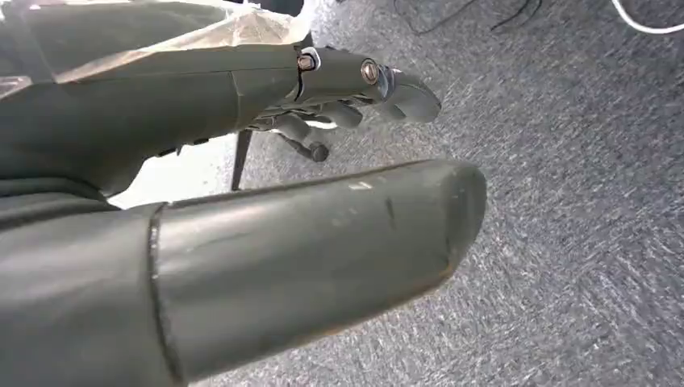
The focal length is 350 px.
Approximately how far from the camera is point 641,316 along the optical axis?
40.9cm

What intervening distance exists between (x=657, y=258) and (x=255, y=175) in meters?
0.96

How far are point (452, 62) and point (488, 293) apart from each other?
499mm

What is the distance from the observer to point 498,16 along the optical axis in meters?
0.72

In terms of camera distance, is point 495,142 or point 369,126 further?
point 369,126

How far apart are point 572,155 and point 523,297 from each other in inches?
9.13

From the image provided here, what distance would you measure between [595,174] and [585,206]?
2.03 inches

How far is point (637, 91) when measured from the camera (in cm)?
50.6

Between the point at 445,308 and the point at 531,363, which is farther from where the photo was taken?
the point at 445,308

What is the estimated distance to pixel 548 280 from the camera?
48.3cm

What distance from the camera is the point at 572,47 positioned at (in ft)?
1.95

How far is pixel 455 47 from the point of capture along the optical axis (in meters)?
0.77

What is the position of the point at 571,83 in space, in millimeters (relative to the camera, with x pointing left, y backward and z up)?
(-374, -572, 188)

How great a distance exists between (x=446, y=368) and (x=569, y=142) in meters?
0.40

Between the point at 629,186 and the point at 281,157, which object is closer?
the point at 629,186

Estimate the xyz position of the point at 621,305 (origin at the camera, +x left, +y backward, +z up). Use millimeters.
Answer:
(-340, -424, -137)

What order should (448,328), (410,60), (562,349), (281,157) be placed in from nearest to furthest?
(562,349), (448,328), (410,60), (281,157)

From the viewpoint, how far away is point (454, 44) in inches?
30.33

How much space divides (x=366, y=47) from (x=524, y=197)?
651 millimetres

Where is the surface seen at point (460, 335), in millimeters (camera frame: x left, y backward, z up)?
(-172, -527, -216)

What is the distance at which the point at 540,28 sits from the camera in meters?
0.65

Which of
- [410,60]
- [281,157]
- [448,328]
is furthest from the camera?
[281,157]

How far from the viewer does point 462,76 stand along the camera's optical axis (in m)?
0.72
